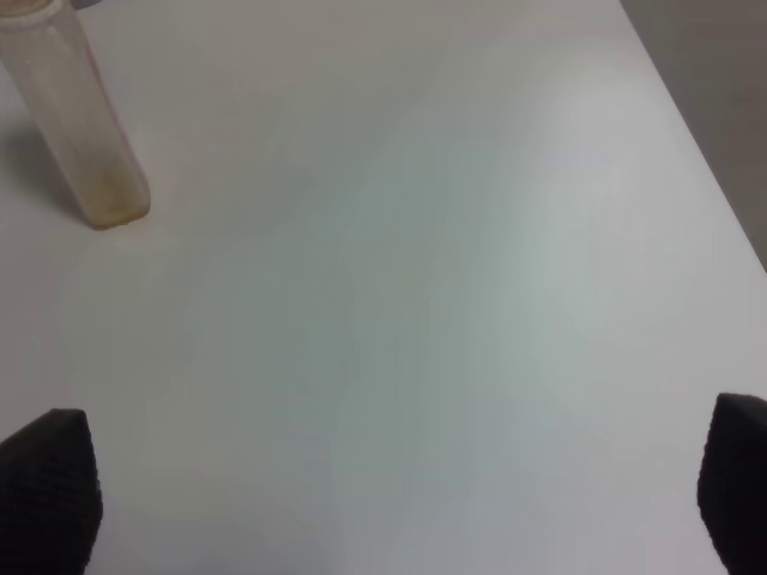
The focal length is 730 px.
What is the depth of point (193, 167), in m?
0.489
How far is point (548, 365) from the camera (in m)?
0.394
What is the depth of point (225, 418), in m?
0.374
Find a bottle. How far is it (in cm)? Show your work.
Location: (78, 114)
Edges: (36, 123), (107, 93)
Span in pixels = sqrt((107 - 36)^2 + (123 - 93)^2) = 77 px
True span: about 4.0 cm
Distance from the camera = focal length * true span / span in pixels = 730 * 4.0 / 77 = 37.9 cm
